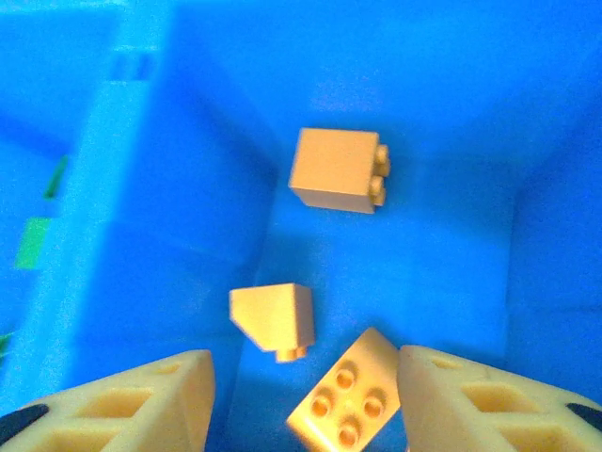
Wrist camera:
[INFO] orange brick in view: yes
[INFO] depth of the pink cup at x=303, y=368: no pink cup in view
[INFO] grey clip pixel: can't see any grey clip
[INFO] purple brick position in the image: no purple brick visible
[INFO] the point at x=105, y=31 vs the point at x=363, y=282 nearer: the point at x=105, y=31
